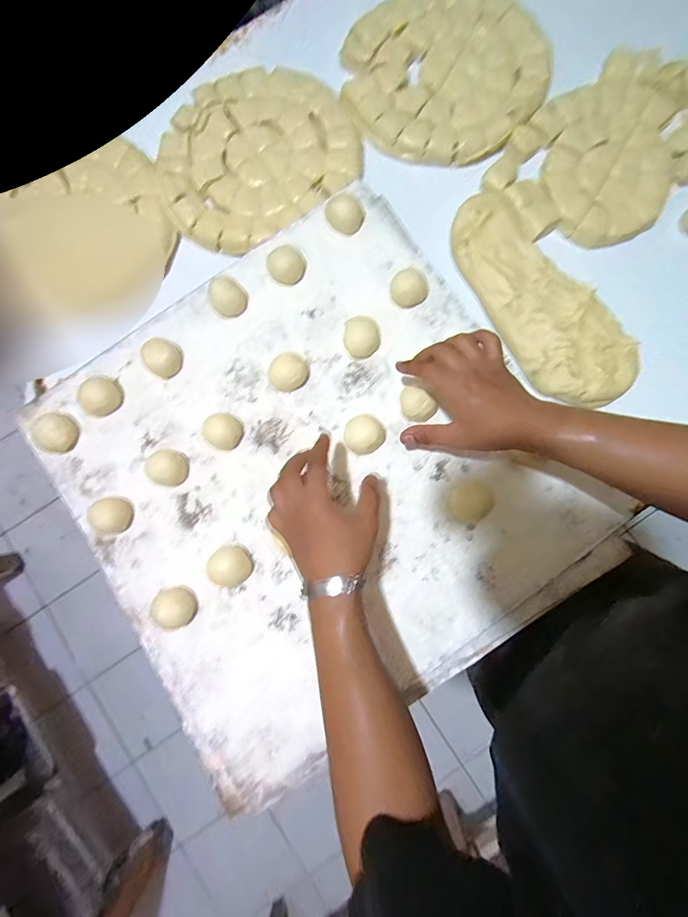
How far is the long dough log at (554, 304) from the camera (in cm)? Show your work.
Edges: (460, 207), (614, 400)
Real size ~ 36.1 cm
Size in pixels = sqrt((614 - 460)**2 + (400 - 207)**2) = 247 px
Focal length ~ 390 px
Depth = focal length * real size / size in pixels = 390 * 36.1 / 247 = 57.0 cm
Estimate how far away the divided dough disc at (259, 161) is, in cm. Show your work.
Edges: (169, 204), (338, 95)
Real size ~ 31.4 cm
Size in pixels = sqrt((338 - 169)**2 + (204 - 95)**2) = 201 px
Depth = focal length * real size / size in pixels = 390 * 31.4 / 201 = 60.9 cm
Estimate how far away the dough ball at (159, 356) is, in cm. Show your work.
Edges: (141, 358), (183, 358)
Real size ~ 5.4 cm
Size in pixels = 183 - 141 = 42 px
Depth = focal length * real size / size in pixels = 390 * 5.4 / 42 = 50.1 cm
